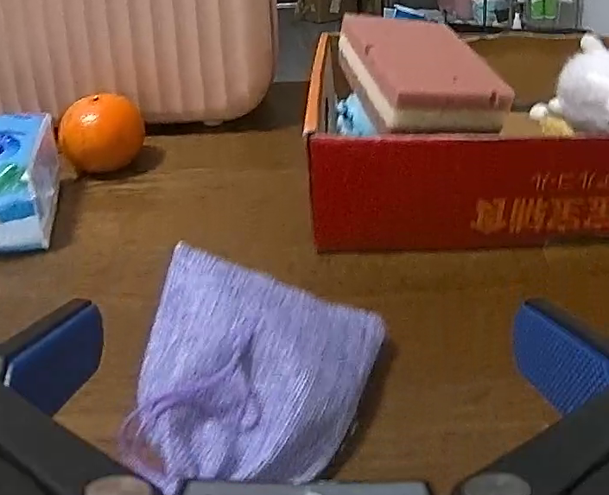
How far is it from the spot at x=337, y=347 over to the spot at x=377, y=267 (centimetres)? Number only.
10.5

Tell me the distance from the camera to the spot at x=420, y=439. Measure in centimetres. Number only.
24.1

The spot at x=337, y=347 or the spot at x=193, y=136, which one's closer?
spot at x=337, y=347

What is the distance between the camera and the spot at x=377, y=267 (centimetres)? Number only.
34.3

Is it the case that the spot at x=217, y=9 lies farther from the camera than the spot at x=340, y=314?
yep

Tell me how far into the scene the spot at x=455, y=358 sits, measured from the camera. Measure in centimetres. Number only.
27.9

